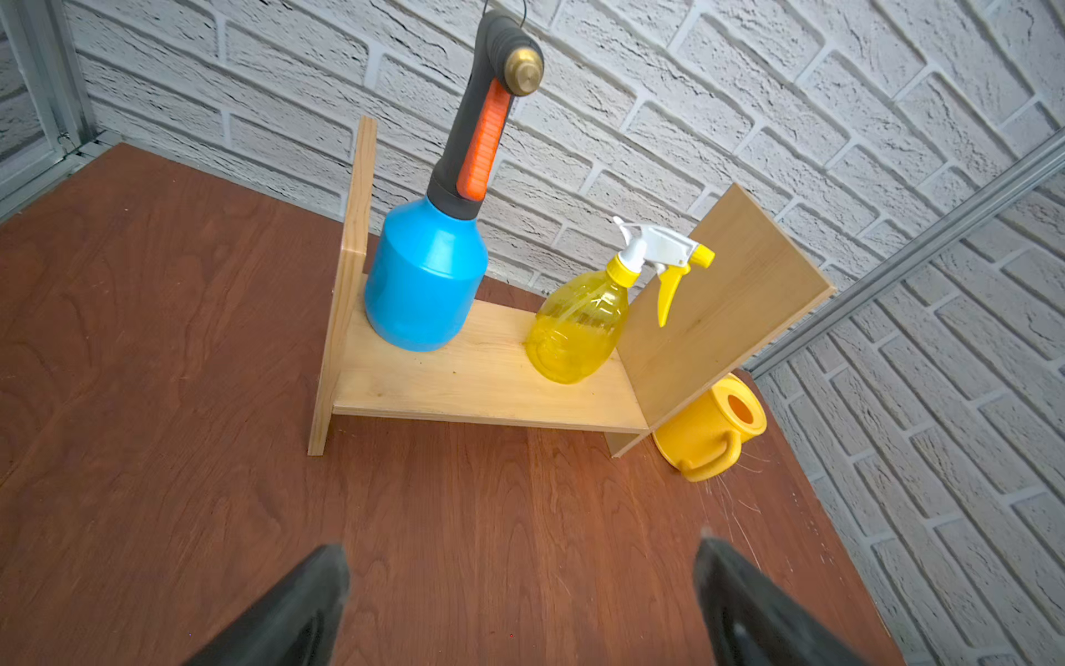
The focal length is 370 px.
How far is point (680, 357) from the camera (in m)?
0.423
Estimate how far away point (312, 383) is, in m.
0.373
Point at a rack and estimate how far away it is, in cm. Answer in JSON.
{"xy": [738, 303], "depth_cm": 37.0}
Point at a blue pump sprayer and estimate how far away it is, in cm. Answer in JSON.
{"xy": [430, 265], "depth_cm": 28.6}
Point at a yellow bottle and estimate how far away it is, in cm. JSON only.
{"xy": [578, 324], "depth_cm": 37.2}
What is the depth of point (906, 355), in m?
0.641
